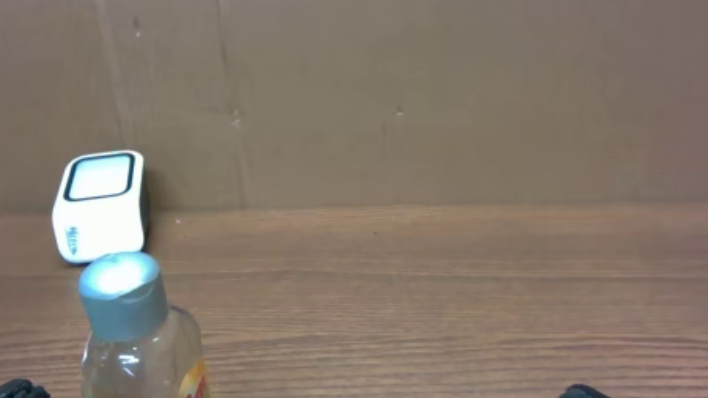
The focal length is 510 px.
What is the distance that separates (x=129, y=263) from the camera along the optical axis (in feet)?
0.63

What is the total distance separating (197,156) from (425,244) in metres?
0.30

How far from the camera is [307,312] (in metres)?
0.44

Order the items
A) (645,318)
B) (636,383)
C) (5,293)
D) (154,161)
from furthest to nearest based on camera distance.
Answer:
(154,161) > (5,293) > (645,318) > (636,383)

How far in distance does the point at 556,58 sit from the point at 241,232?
0.40 m

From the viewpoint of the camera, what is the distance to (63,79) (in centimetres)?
59.7

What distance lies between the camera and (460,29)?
22.03 inches

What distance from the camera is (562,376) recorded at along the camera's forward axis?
0.36m

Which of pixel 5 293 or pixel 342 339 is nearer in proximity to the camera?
pixel 342 339

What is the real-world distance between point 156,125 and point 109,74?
7.9cm

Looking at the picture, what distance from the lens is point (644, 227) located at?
1.856 ft

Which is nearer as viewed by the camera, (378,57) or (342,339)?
(342,339)

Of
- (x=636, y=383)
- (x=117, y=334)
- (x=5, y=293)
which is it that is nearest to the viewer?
(x=117, y=334)

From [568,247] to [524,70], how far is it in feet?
0.64

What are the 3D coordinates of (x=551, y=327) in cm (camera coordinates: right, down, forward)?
(15.5, 10.2, 41.1)

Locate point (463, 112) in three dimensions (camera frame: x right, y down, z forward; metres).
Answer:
(0.122, -0.097, 0.594)

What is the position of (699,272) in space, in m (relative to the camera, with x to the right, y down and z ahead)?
(0.310, 0.067, 0.480)

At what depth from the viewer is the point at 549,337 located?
0.40 m

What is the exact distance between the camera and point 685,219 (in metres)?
0.58

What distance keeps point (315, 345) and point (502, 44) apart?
37.6 cm

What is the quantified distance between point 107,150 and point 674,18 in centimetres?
65.4

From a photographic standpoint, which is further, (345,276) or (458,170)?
(458,170)

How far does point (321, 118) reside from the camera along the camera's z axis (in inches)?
23.80
